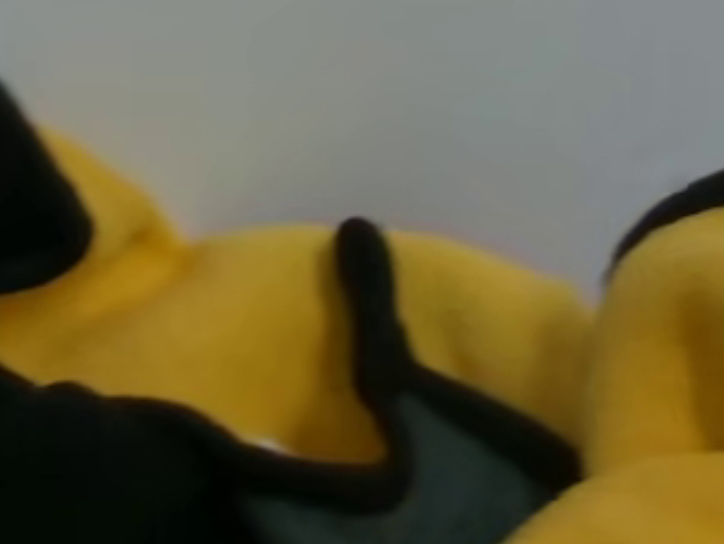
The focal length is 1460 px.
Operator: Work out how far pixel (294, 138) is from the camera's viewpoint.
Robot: 34cm from the camera.
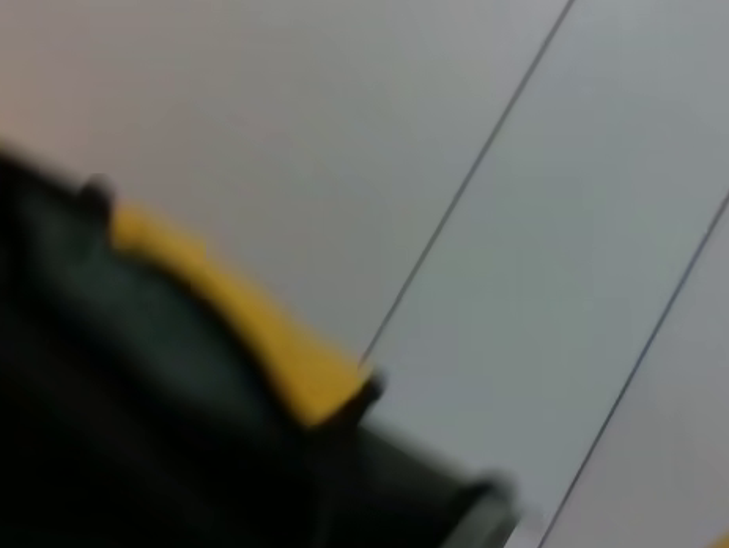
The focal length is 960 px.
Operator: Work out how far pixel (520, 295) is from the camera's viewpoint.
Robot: 68cm from the camera.
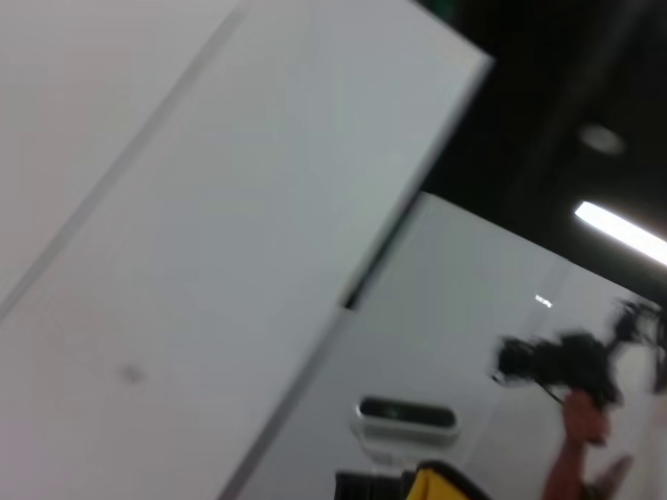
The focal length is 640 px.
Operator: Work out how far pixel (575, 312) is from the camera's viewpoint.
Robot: 162cm from the camera.
